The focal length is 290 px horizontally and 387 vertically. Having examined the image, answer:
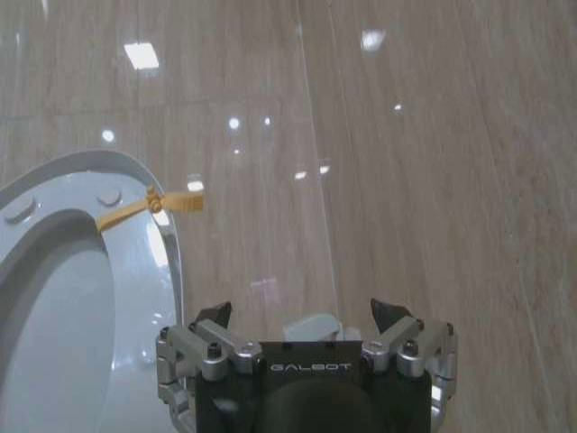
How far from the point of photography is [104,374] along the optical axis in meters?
0.37

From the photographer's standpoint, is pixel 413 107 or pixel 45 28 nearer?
pixel 413 107

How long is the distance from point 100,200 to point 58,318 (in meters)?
0.13

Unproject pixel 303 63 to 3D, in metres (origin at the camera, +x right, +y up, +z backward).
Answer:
(0.037, 0.346, -0.861)

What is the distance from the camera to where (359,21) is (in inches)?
18.84

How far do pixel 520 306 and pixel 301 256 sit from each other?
54.1cm

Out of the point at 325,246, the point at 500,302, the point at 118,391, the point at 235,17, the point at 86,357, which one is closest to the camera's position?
the point at 500,302

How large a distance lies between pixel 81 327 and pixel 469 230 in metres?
0.47

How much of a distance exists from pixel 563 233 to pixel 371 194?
0.952 feet

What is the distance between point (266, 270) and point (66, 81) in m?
0.65

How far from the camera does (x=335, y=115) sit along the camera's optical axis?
2.035 feet

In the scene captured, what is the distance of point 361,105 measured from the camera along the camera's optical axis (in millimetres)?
486

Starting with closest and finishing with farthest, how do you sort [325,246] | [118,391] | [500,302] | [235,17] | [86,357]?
[500,302]
[118,391]
[86,357]
[325,246]
[235,17]

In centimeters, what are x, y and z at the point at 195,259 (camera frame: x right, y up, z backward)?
(-23.0, -6.9, -70.8)

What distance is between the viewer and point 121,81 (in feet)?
2.60

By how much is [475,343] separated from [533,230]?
97 millimetres

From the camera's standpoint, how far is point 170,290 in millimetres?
373

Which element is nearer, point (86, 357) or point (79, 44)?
point (86, 357)

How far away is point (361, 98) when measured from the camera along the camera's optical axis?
1.588ft

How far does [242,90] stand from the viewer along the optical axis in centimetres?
82.4

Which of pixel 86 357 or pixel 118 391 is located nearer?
pixel 118 391

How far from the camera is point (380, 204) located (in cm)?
43.7

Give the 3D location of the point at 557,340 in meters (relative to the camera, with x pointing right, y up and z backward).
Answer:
(0.174, -0.059, -0.190)
